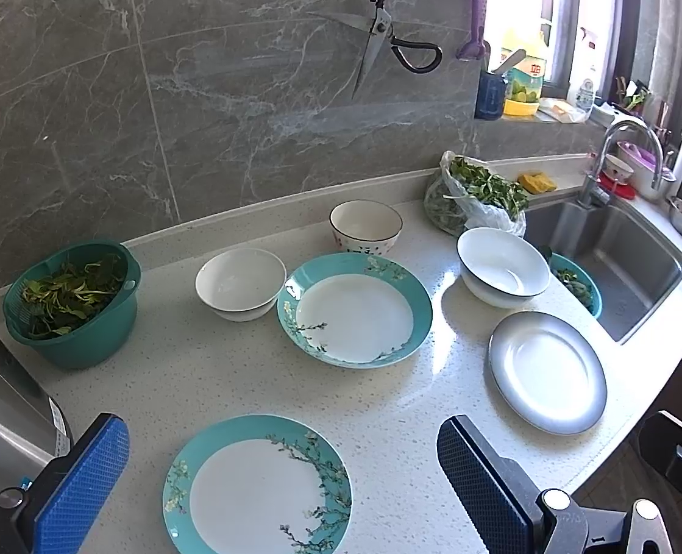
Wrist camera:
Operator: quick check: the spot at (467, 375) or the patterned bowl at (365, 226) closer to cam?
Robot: the spot at (467, 375)
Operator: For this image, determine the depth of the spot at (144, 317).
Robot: 65.8 cm
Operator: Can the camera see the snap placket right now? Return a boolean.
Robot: false
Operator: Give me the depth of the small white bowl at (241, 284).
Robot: 71.4 cm
